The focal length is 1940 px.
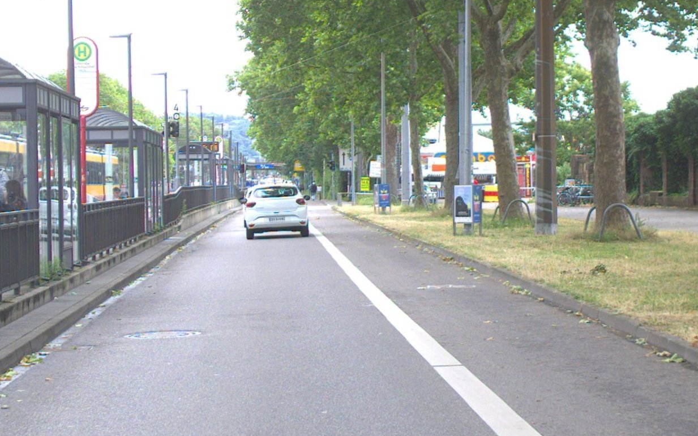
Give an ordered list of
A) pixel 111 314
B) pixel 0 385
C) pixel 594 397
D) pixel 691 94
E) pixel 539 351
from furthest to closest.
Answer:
1. pixel 691 94
2. pixel 111 314
3. pixel 539 351
4. pixel 0 385
5. pixel 594 397

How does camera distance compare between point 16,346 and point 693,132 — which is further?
point 693,132

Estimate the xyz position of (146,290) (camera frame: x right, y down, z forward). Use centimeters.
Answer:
(-285, 101, 2720)

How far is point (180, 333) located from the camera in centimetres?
1991

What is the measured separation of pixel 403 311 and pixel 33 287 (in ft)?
13.9

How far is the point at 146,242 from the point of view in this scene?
125 ft

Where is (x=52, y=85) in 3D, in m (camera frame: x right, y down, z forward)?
(-3.71, -1.65, 24.20)

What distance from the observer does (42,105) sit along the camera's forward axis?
2550 cm

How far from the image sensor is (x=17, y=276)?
2070cm

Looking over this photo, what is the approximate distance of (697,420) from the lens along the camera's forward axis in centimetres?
1199

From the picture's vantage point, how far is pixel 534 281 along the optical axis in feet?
83.2

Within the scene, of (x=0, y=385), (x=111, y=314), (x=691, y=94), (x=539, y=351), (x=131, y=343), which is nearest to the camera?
(x=0, y=385)

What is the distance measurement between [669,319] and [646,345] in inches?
38.2

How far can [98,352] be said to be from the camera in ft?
58.8

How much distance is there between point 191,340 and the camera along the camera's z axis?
18.8 meters

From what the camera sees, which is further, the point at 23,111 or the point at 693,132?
the point at 693,132

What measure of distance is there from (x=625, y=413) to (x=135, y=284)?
1697 centimetres

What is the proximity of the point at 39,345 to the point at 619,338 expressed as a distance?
523 cm

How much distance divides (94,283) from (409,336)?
9471mm

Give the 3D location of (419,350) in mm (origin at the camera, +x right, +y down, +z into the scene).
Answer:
(611, 1140, 16860)

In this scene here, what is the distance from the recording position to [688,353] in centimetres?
1584

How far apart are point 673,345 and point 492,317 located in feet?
12.9
